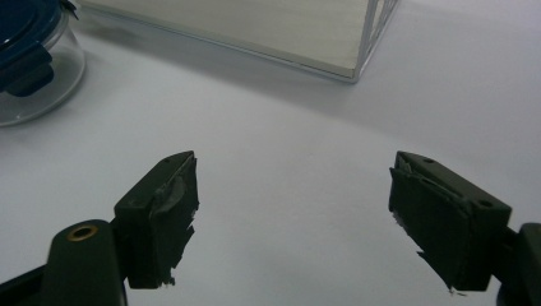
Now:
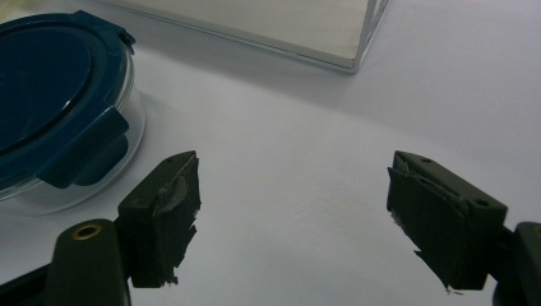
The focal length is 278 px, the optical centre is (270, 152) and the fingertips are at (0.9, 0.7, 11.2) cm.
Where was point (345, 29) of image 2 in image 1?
[346, 42]
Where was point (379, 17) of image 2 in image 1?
[380, 30]
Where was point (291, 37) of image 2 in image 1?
[295, 48]
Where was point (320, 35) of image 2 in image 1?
[323, 46]
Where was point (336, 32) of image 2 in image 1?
[338, 44]
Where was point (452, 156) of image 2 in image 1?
[451, 161]
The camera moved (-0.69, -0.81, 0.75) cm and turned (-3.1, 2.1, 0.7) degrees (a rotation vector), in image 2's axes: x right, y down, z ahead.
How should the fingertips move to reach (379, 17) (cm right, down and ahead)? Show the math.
In image 1: (380, 30)
Lens distortion: small
With the camera's turn undone = (380, 30) rotated by (3.1, -2.1, -0.7) degrees = (369, 12)
Parallax in x = 369 - 379 = -10 px
Pixels from centre = 369 - 270 = 99 px
Depth = (focal length × move right - pixels from centre × move ahead) / parallax = (278 × (-0.69) - 99 × 0.75) / (-10) = (-191.82 - 74.25) / (-10) = -266.07 / (-10) = 26.6 cm
Right of the camera ≈ 10.6 cm
Down from the camera ≈ -13.1 cm
From the fingertips = (right, down, depth) - fingertips = (10.6, -13.1, 26.6) - (0.9, 0.7, 11.2) = (9.7, -13.8, 15.4) cm
Between the fingers? no
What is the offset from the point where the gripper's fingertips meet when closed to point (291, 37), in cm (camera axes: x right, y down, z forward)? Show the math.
In image 1: (295, 48)
Lens distortion: small
With the camera's turn undone = (295, 48) rotated by (3.1, -2.1, -0.7) degrees = (284, 31)
Parallax in x = 284 - 291 = -7 px, too small to triangulate
Depth ≈ 25.2 cm
Right of the camera = (x - centre x) × depth / focal length = (291 - 270) × 25.2 / 278 = 1.9 cm
Down from the camera = (y - centre y) × depth / focal length = (37 - 152) × 25.2 / 278 = -10.4 cm
From the fingertips = (right, down, depth) - fingertips = (1.9, -10.4, 25.2) - (0.9, 0.7, 11.2) = (1.0, -11.1, 14.0) cm
Between the fingers? no
